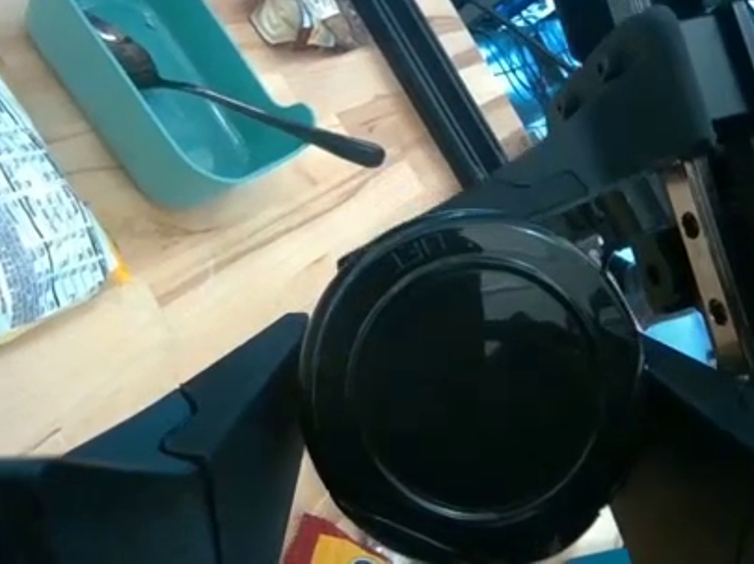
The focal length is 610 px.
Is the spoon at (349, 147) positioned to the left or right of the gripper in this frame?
Left for the spoon at (349, 147).

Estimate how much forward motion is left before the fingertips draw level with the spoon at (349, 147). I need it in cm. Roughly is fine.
That'd be 25 cm.

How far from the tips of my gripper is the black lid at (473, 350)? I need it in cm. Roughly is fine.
About 3 cm from the black lid at (473, 350).

